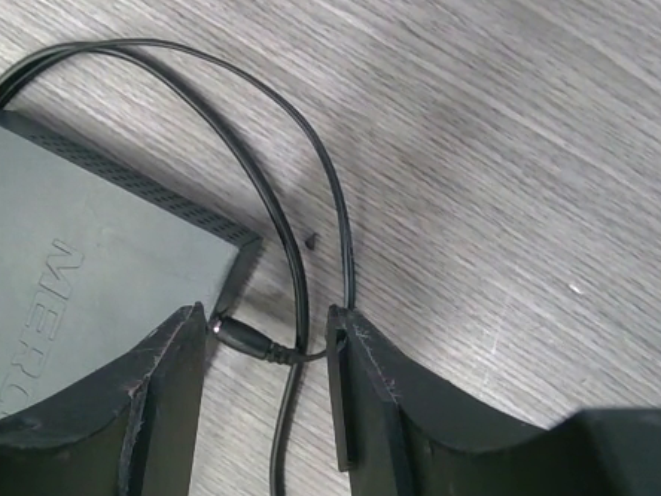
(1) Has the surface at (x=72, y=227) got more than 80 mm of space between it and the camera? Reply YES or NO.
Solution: YES
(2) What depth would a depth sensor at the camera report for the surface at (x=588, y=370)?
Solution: 185 mm
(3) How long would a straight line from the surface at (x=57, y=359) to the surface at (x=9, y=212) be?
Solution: 48 mm
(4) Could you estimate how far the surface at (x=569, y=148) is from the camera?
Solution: 173 mm
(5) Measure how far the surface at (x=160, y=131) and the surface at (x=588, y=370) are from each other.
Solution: 154 mm
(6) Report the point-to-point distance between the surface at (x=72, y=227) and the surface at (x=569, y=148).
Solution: 148 mm
